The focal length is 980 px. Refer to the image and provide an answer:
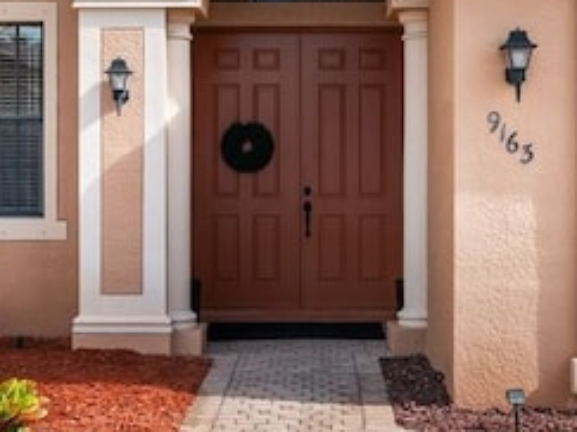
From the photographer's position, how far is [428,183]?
8449mm

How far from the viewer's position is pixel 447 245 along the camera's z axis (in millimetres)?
7066

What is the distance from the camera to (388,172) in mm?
9859

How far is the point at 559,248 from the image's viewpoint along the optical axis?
21.7ft

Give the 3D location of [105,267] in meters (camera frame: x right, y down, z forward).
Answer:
(-1.57, 0.43, 8.58)

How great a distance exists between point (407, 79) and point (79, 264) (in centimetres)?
334

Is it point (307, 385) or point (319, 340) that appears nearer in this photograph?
point (307, 385)

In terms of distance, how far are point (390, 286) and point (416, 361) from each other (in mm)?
1657

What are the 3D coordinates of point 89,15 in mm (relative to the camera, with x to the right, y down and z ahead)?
(-1717, -1731, 8379)

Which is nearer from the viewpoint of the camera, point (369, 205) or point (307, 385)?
point (307, 385)

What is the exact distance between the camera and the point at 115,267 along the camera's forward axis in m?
8.57

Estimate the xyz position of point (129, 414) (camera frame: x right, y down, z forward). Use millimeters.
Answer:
(-1037, 1285, 6587)

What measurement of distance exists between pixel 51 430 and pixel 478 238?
2.99 m

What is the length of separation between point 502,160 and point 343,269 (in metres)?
3.60

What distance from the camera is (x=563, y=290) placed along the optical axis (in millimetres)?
6662

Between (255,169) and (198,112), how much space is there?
82 centimetres

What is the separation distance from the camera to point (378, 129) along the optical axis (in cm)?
985

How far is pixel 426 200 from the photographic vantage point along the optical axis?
8579 mm

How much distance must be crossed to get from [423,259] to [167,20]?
3.08 metres

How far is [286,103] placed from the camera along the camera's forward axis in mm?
9855
